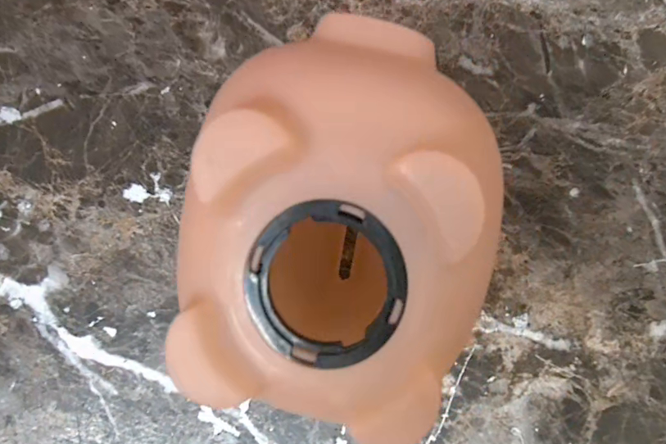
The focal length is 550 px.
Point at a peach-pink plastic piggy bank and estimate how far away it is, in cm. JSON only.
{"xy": [341, 223], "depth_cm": 14.7}
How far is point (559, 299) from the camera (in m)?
0.245
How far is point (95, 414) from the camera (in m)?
0.242
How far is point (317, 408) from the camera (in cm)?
15.4
